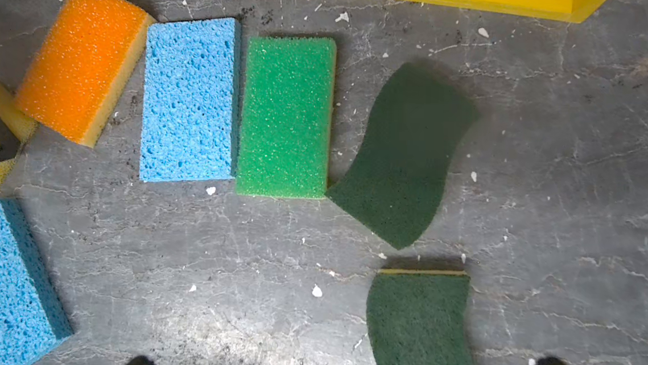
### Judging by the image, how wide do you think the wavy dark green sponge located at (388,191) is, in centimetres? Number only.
6.3

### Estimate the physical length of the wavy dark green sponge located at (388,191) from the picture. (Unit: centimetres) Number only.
11.0

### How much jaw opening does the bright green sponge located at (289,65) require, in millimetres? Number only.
68

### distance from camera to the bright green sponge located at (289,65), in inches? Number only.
11.5

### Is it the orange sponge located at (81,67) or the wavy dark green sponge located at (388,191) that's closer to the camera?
wavy dark green sponge

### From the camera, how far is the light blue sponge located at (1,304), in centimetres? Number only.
29.8

